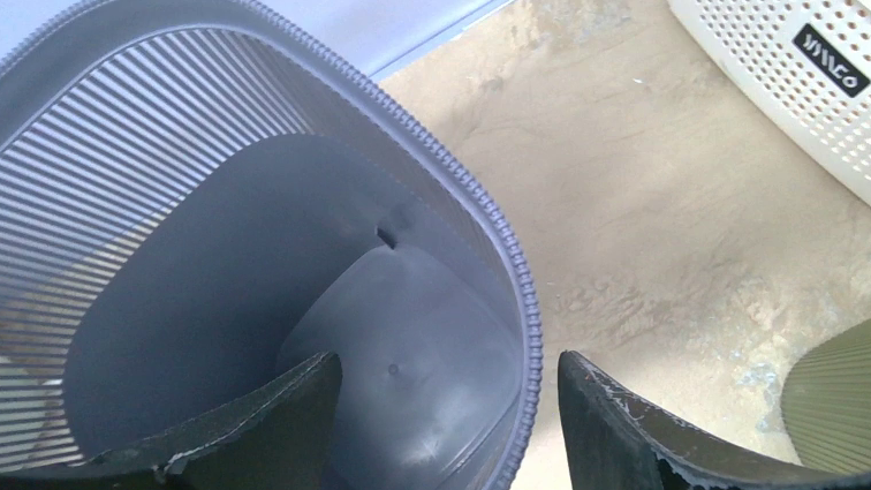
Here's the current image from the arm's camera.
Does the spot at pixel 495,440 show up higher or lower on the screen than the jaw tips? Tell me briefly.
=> In the image, the spot at pixel 495,440 appears lower than the jaw tips.
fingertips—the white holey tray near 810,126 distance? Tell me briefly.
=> Measured from the fingertips, the white holey tray near 810,126 is 39.4 centimeters away.
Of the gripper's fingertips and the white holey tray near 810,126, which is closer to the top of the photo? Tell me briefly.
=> The white holey tray near 810,126 is closer to the top edge than the gripper's fingertips.
